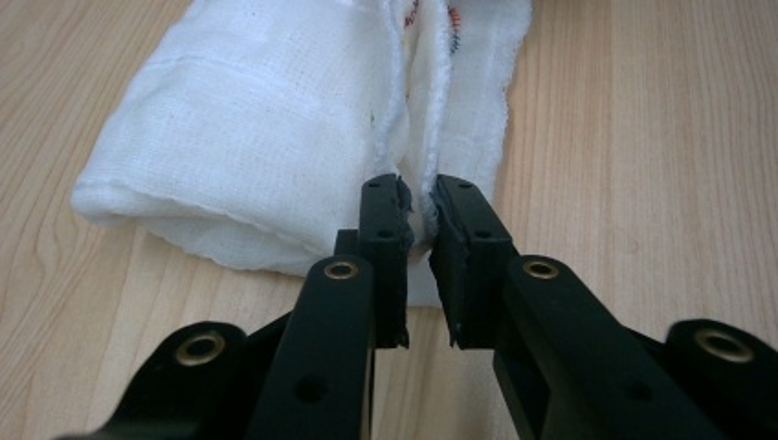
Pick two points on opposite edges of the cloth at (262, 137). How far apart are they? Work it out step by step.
True size ~ 13.3 cm
Edge pixels: (100, 137), (501, 137)
Size in pixels = 501 - 100 = 401 px
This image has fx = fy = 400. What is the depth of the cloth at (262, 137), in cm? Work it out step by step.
Distance = focal length * true size / size in pixels = 400 * 13.3 / 401 = 13.3 cm
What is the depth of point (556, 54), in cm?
16.2
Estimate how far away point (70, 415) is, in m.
0.122
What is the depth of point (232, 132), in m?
0.120
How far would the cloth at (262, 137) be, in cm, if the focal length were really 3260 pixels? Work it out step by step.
Distance = focal length * true size / size in pixels = 3260 * 13.3 / 401 = 108.1 cm
